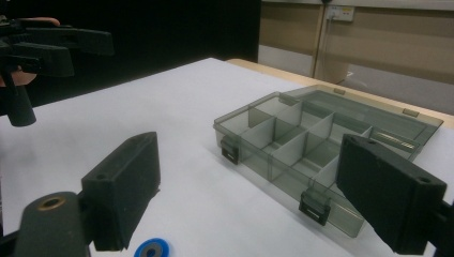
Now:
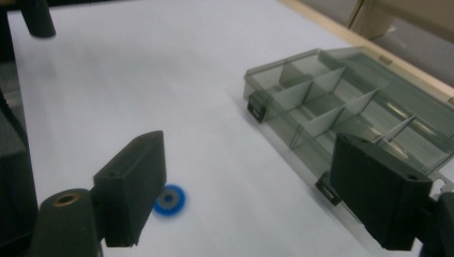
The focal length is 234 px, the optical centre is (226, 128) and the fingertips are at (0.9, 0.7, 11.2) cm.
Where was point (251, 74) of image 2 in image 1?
[219, 122]
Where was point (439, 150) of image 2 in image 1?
[407, 153]
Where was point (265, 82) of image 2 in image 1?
[234, 128]
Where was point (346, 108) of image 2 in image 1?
[310, 133]
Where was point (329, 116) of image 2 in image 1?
[296, 143]
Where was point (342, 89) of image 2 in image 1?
[306, 120]
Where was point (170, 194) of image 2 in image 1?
[153, 247]
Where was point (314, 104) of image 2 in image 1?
[284, 138]
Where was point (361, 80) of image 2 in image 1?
[323, 111]
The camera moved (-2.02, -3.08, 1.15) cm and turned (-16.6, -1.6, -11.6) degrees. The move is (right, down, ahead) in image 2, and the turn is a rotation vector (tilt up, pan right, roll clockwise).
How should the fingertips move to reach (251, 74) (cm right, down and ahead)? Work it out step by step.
Same point in image 1: (219, 122)
Lens distortion: small
Without the rotation = (219, 122) rotated by (16.6, 1.6, 11.6) degrees = (234, 51)
Disparity in y = 51 - 74 = -23 px
Pixels from centre = 51 - 128 = -77 px
Depth = (focal length · move down - pixels from centre · move ahead) / disparity = (234 · (-3.08) - (-77) · 1.15) / (-23) = (-720.72 - (-88.55)) / (-23) = -632.17 / (-23) = 27.5 cm
Right of the camera = (x - centre x) · depth / focal length = (251 - 226) · 27.5 / 234 = 2.9 cm
Down from the camera = (y - centre y) · depth / focal length = (74 - 128) · 27.5 / 234 = -6.3 cm
Offset = (right, down, depth) - fingertips = (2.9, -6.3, 27.5) - (0.9, 0.7, 11.2) = (2.0, -7.0, 16.3) cm
If I closed now, would that point be between the fingertips? no
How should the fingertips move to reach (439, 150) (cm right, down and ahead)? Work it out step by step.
Same point in image 1: (407, 153)
Lens distortion: small
Without the rotation = (407, 153) rotated by (16.6, 1.6, 11.6) degrees = (413, 122)
Disparity in y = 122 - 150 = -28 px
Pixels from centre = 122 - 128 = -6 px
Depth = (focal length · move down - pixels from centre · move ahead) / disparity = (234 · (-3.08) - (-6) · 1.15) / (-28) = (-720.72 - (-6.9)) / (-28) = -713.82 / (-28) = 25.5 cm
Right of the camera ≈ 23.5 cm
Down from the camera ≈ 2.4 cm
Offset = (right, down, depth) - fingertips = (23.5, 2.4, 25.5) - (0.9, 0.7, 11.2) = (22.6, 1.7, 14.3) cm
If I closed now, would that point be between the fingertips? no
